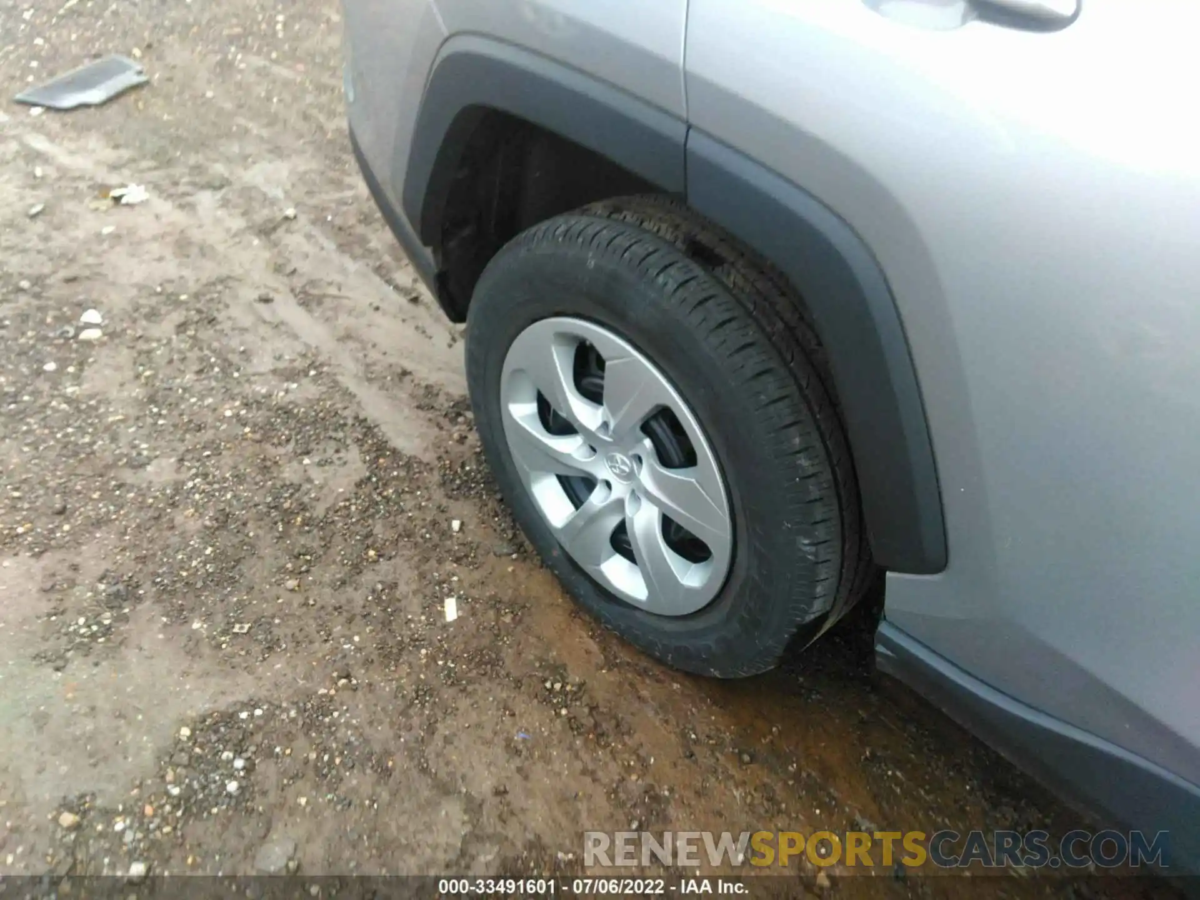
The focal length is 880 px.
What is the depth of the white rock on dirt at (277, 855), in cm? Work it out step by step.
Edges: (256, 855), (294, 855)
Physical span ≈ 7.3 cm
Span in pixels = 294 − 256 = 38 px
Distance = focal length × physical span / span in pixels = 880 × 7.3 / 38 = 169.1 cm
